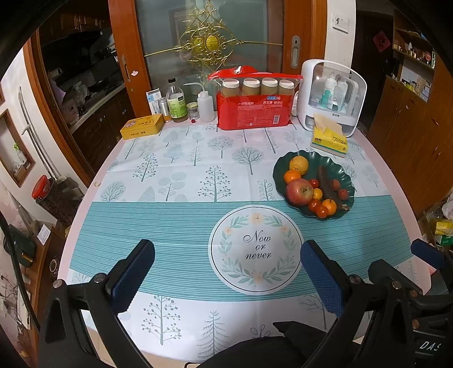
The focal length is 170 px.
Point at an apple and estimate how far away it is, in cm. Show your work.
Location: (299, 189)
Opposite edges: (299, 178), (299, 206)
Apparent size = 206 - 178 = 28 px
Actual size ~ 6.2 cm
Depth = focal length * actual size / apparent size = 170 * 6.2 / 28 = 37.6 cm
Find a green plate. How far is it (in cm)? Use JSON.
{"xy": [335, 171], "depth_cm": 44.9}
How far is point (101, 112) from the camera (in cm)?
124.2
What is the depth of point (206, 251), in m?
0.348
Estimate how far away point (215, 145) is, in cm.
57.3
